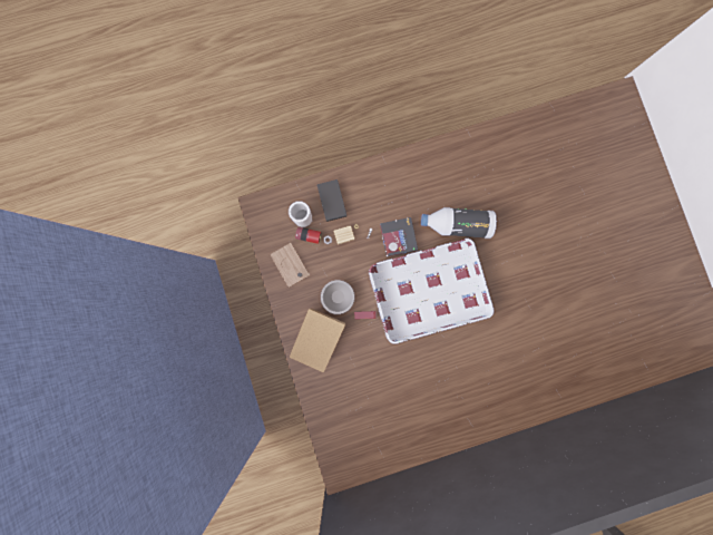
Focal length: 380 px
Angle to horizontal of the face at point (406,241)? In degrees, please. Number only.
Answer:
6
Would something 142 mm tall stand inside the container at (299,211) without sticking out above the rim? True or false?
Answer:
False
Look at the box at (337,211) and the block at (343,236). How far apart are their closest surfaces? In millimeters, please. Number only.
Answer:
29
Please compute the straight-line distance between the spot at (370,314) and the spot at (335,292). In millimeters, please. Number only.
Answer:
107
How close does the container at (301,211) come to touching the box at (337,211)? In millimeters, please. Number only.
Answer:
33
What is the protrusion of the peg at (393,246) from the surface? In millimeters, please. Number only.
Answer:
6
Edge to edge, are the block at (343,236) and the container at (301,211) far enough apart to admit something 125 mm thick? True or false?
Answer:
False
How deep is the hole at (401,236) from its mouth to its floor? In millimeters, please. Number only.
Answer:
4
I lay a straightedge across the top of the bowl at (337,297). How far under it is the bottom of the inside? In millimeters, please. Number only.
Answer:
34
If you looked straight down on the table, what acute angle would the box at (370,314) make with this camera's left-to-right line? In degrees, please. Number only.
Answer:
2
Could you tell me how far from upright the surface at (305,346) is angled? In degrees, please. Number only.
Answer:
67
